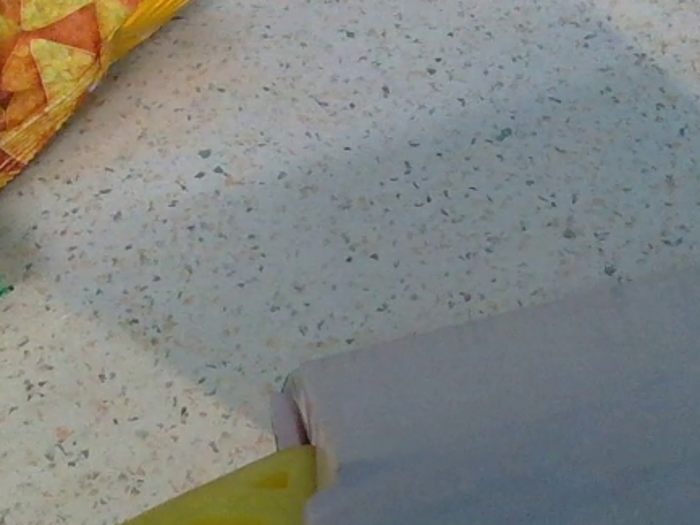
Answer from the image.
Operator: Need depth of the point at [157, 84] from the camera.
Robot: 23.8 cm.
Operator: Need depth of the point at [383, 320] from the camera.
Robot: 20.1 cm.
Operator: Need depth of the point at [264, 67] from the camera.
Robot: 24.3 cm.
Operator: Need depth of the point at [552, 286] from the camera.
Robot: 20.7 cm.
Operator: Need depth of the point at [29, 62] from the camera.
Robot: 21.4 cm.
Operator: Need depth of the point at [324, 21] from the camera.
Robot: 25.4 cm.
